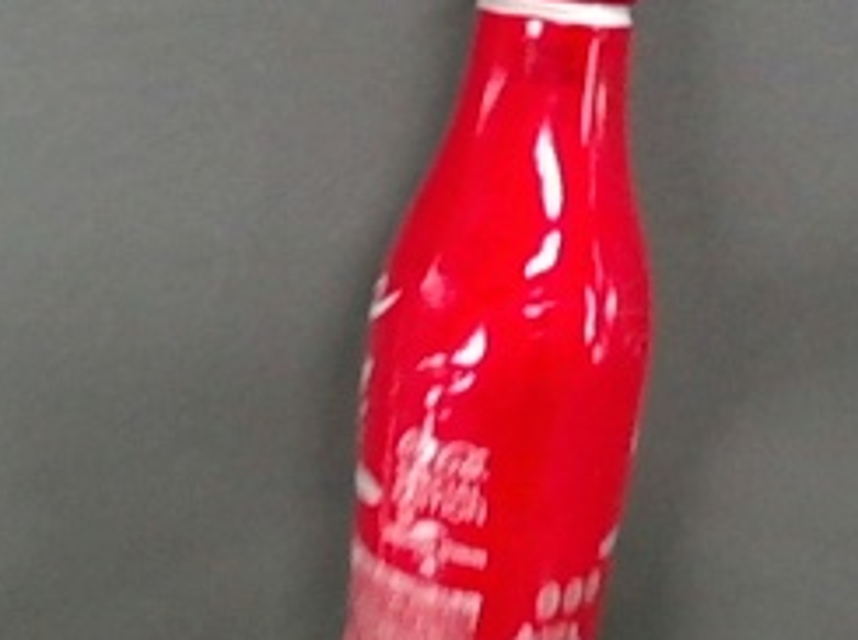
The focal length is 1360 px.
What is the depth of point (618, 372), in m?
0.23
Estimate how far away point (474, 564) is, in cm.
22.4
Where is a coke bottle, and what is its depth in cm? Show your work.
Pixel: (506, 375)
Edge pixels: (361, 374), (639, 409)
Size in pixels = √((639 − 361)² + (409 − 374)²) = 280 px
Real size ≈ 4.8 cm
Depth = focal length × real size / size in pixels = 1360 × 4.8 / 280 = 23.3 cm
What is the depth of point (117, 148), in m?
0.26
